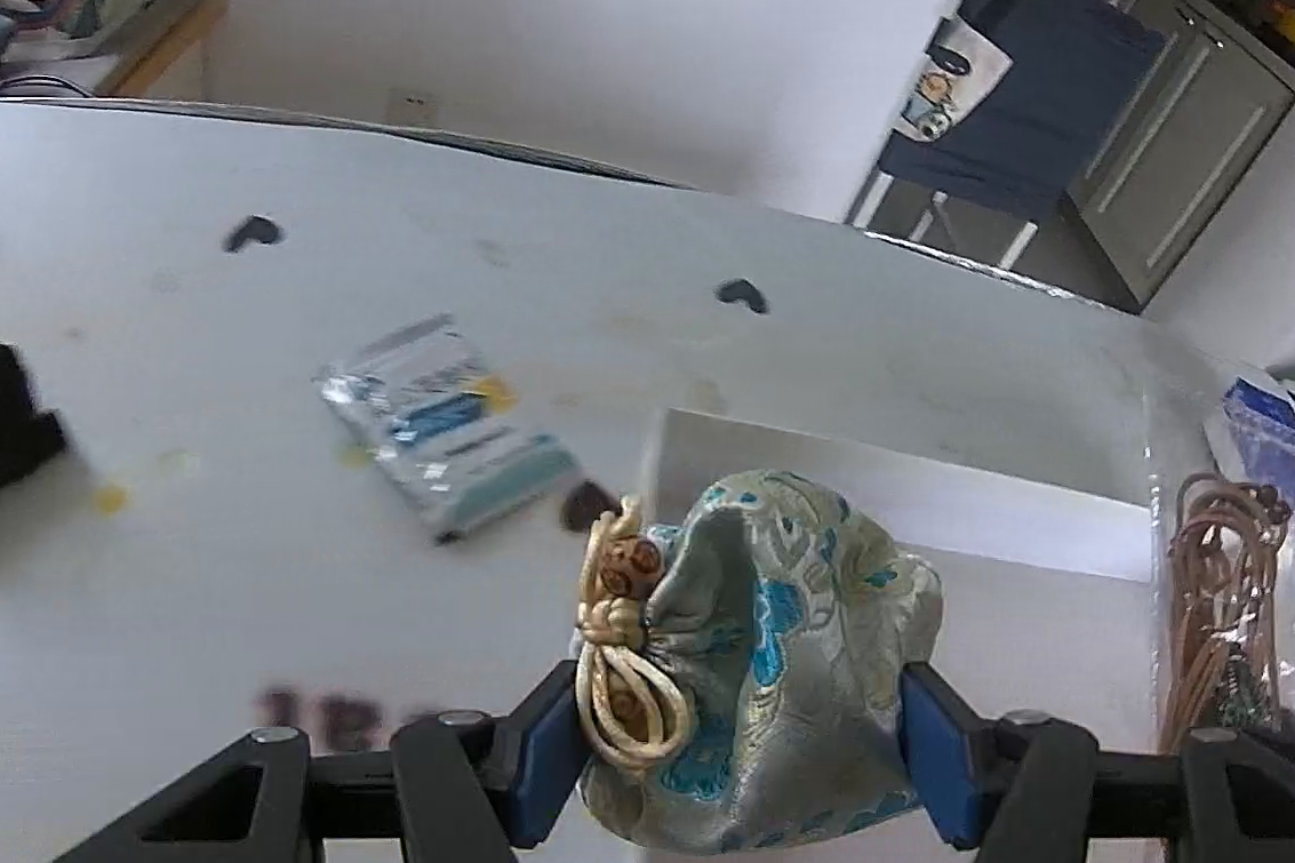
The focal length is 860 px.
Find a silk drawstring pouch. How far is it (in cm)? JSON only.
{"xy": [781, 665], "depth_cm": 12.9}
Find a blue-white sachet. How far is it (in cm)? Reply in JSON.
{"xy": [446, 426], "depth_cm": 31.5}
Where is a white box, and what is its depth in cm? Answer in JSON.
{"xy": [862, 465], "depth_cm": 33.2}
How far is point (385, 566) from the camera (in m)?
0.280
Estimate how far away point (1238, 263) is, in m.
1.754
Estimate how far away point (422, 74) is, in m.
1.120
